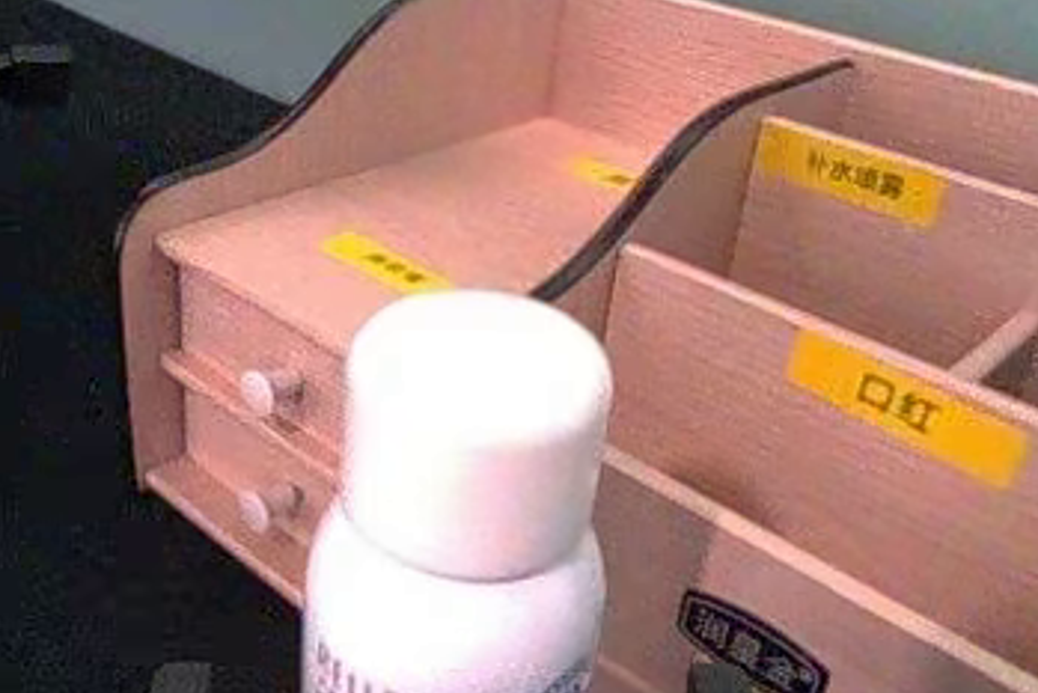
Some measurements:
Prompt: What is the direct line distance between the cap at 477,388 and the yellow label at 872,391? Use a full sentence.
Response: A straight line from the cap at 477,388 to the yellow label at 872,391 would be 13.4 centimeters long.

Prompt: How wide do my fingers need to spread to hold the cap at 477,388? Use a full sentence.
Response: The real width of the cap at 477,388 is roughly 3.3 centimeters.

